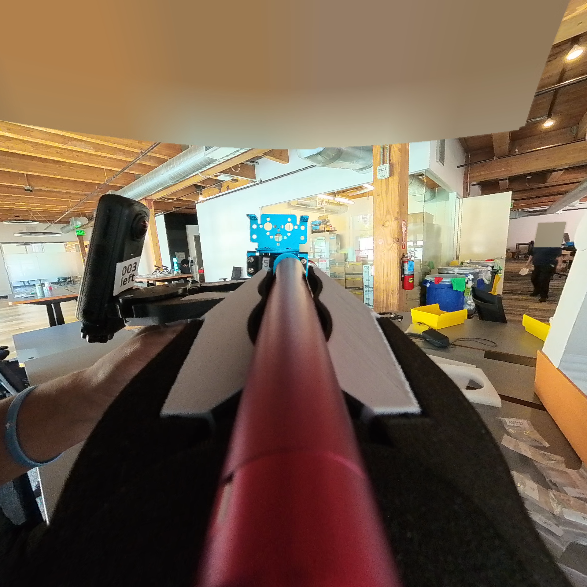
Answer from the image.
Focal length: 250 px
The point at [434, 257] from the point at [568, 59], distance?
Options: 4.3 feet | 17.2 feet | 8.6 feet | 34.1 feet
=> 8.6 feet
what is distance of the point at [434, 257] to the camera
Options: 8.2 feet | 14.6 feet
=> 14.6 feet
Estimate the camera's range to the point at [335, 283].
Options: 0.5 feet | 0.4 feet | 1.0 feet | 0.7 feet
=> 0.4 feet
